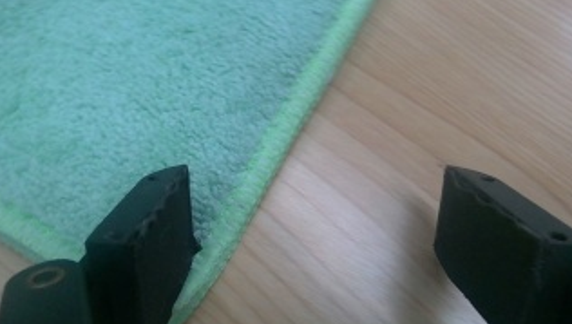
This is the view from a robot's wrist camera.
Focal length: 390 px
1. Which of the two, pixel [160, 228] or pixel [274, 125], is further from the camera?
A: pixel [160, 228]
B: pixel [274, 125]
B
2. What's the spatial distance between pixel [122, 277] and pixel [274, 125]?
A: 0.046 meters
B: 0.152 meters
C: 0.102 meters
D: 0.069 meters
D
3. please estimate depth for pixel [42, 315]
A: 0.084 meters
B: 0.052 meters
C: 0.134 meters
D: 0.033 meters
B
4. Need depth of pixel [162, 288] from the camera.
A: 0.050 meters
B: 0.072 meters
B
5. Depth to pixel [384, 268], please.
A: 0.166 meters
B: 0.067 meters
C: 0.042 meters
D: 0.105 meters
D
6. Camera-to-pixel [261, 223] range?
A: 0.024 meters
B: 0.051 meters
C: 0.110 meters
C
7. Along the viewing direction, how far away is pixel [122, 277]?
A: 0.122 meters
B: 0.063 meters
B
